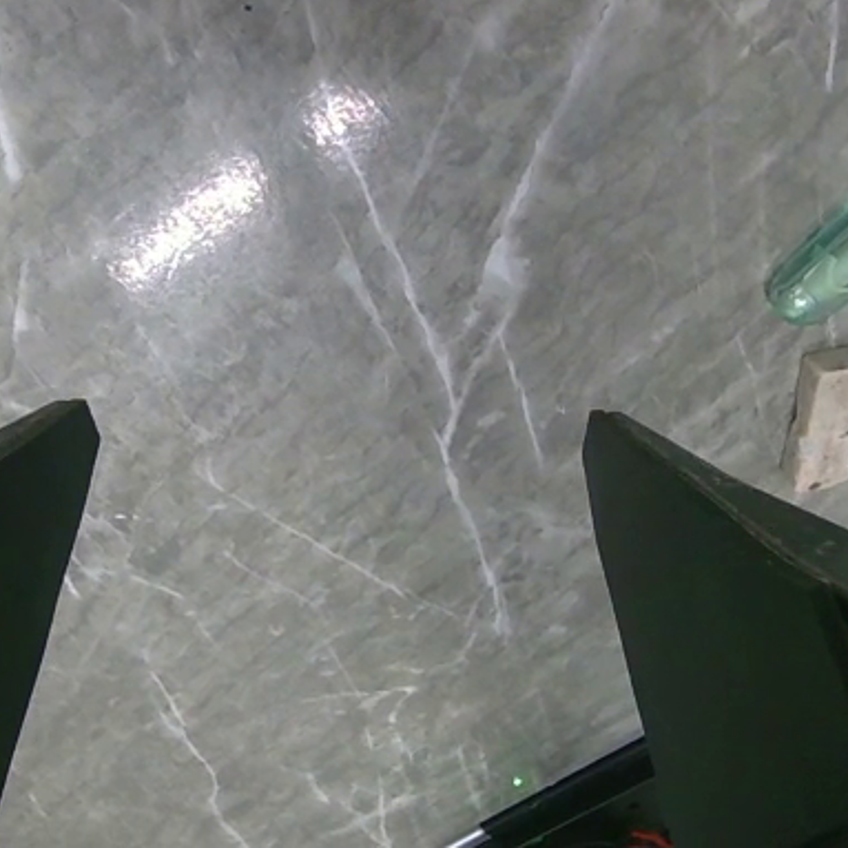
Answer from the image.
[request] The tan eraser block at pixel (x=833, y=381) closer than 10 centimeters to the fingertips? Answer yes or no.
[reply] no
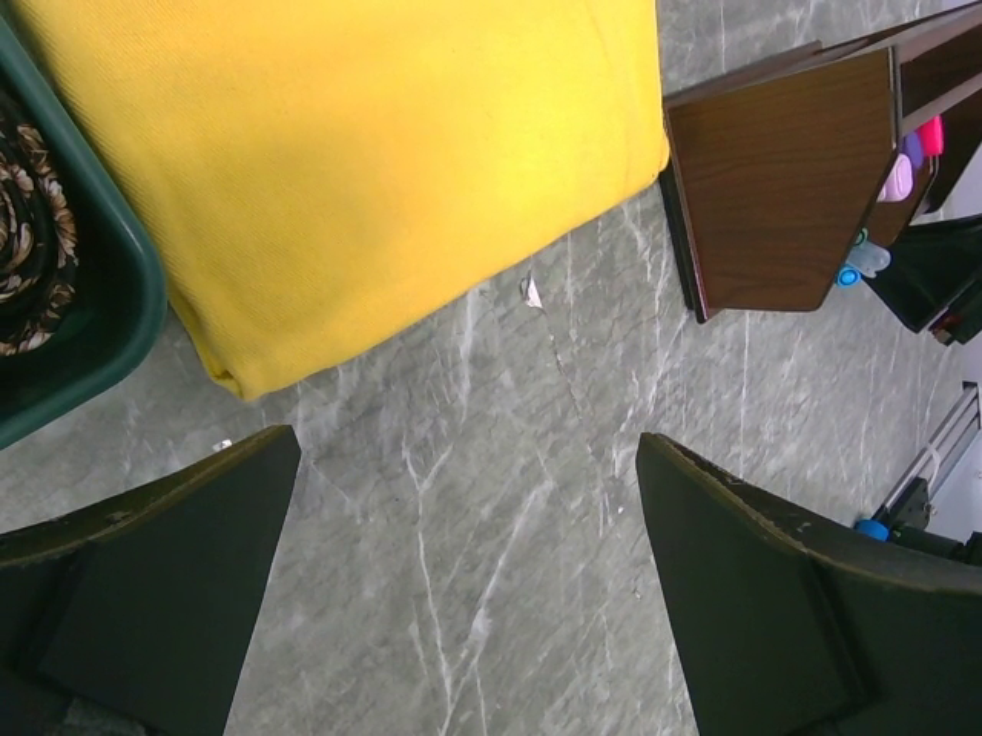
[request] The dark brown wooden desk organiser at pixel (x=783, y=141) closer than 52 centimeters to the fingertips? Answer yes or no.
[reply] yes
